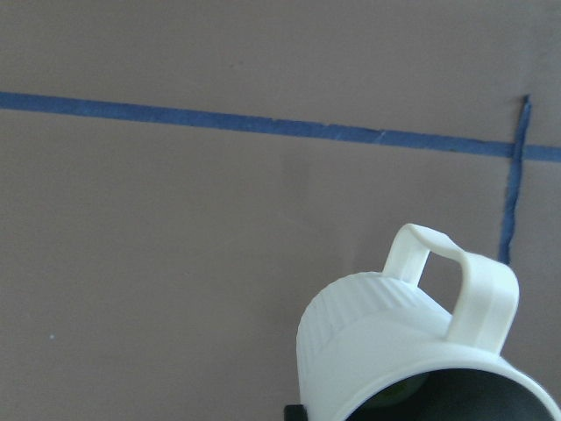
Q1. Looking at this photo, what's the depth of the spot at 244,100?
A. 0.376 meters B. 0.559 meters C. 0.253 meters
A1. C.

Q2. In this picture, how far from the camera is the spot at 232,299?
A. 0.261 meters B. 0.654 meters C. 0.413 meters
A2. A.

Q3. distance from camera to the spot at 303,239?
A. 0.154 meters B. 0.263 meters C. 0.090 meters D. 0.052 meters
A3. B.

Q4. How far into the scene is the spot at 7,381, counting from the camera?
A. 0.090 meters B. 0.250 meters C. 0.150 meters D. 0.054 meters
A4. B.

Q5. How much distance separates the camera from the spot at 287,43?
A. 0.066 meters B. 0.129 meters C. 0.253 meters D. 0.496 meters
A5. C.

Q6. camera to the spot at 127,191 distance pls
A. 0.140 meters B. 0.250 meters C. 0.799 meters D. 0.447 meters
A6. B.

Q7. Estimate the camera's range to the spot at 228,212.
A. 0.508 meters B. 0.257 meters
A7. B.

